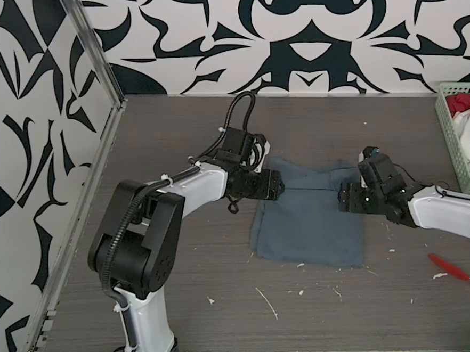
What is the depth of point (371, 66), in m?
1.21
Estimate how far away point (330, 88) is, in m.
1.26
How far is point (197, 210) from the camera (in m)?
0.63
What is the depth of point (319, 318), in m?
0.83
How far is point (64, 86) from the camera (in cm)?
100.7
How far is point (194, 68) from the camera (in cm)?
121.1
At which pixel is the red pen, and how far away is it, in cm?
(435, 259), 88.9 cm
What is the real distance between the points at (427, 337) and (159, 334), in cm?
52.0
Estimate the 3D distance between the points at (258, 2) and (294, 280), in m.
0.69
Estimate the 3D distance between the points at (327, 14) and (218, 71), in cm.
36.8
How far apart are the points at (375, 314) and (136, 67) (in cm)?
93.7
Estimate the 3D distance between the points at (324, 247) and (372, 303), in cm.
15.2
